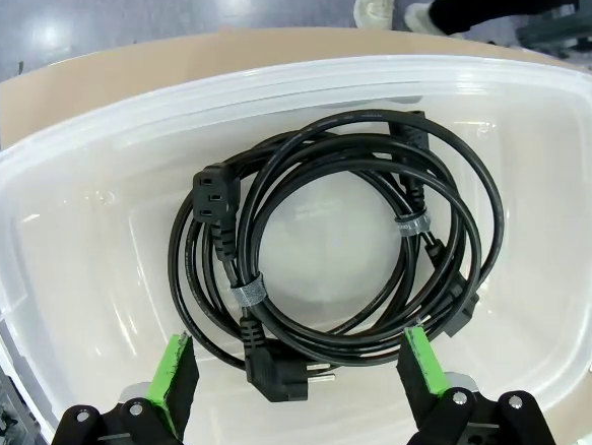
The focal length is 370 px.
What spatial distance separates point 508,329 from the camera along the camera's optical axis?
9.85 inches

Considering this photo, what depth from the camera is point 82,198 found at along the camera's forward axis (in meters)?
0.194

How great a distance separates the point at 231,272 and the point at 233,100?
10.9 centimetres

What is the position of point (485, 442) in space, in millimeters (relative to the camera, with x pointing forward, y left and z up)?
(84, -56, -64)

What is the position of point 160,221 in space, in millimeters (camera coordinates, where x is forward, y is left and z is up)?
(216, 83, 1)

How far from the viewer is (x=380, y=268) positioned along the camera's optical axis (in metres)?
0.250

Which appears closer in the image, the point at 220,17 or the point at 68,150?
the point at 68,150

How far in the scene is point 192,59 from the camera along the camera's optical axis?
0.676ft

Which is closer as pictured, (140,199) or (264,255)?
(140,199)

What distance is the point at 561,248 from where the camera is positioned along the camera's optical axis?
0.204 metres

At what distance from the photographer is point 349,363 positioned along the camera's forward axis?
21.2cm

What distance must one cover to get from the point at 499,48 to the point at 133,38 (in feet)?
3.461

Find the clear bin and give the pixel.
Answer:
[77, 190]

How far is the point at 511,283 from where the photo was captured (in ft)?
0.849

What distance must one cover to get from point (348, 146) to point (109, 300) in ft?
0.581

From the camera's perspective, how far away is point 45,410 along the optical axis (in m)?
0.125

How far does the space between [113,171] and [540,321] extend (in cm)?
30.9

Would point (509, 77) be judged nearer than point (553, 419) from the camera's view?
Yes
